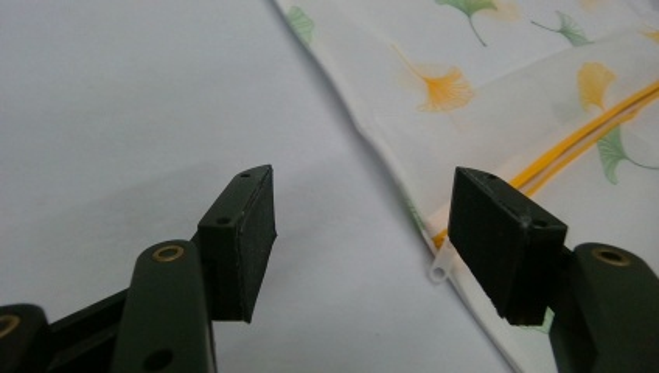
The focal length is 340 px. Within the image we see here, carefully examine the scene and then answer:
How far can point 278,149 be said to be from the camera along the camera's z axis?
0.549 feet

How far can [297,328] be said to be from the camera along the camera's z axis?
0.138 meters

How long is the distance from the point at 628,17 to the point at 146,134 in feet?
1.443

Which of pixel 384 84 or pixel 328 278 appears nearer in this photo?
pixel 328 278

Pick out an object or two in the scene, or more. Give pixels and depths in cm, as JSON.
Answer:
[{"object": "orange zipper", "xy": [575, 140], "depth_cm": 22.7}]

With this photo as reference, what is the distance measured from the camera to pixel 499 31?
0.853 feet

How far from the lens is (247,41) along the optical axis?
188 millimetres

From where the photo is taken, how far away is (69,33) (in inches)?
6.31

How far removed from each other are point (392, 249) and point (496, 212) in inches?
3.27

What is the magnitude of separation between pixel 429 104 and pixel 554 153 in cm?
8.9

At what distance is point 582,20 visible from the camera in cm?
30.4

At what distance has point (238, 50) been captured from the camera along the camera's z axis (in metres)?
0.184

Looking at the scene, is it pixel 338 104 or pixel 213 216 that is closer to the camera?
pixel 213 216

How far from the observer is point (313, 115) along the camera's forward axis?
0.181 metres

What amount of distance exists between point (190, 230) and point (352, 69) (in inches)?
5.10

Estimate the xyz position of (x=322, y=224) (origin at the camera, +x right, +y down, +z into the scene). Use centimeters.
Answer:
(-0.3, 1.8, 15.9)

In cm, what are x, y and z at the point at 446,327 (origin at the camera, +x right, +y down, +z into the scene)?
(5.4, 6.5, 15.5)

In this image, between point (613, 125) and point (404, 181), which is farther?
point (613, 125)
